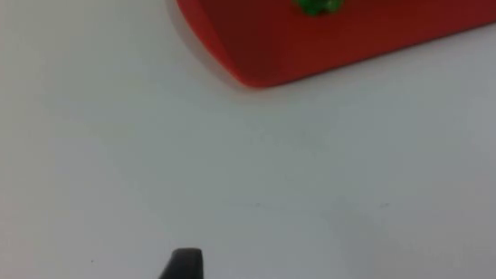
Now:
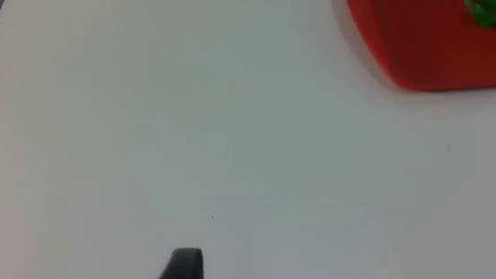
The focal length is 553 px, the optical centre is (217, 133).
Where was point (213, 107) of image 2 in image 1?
[71, 147]
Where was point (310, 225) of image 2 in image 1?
[194, 243]
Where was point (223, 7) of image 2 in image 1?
[60, 41]
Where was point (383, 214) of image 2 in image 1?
[259, 213]
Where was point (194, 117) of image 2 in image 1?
[52, 162]
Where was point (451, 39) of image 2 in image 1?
[285, 32]
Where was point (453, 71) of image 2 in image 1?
[292, 62]
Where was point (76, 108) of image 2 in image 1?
out of view
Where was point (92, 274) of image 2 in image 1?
out of view
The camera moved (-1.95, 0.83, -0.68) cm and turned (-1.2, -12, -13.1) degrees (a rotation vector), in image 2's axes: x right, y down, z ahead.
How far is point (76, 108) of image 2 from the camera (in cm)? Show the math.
Same point in image 1: out of view, so can't triangulate
Estimated depth: about 54.0 cm
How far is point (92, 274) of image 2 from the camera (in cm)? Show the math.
Same point in image 1: out of view, so can't triangulate
Estimated depth: about 42.8 cm
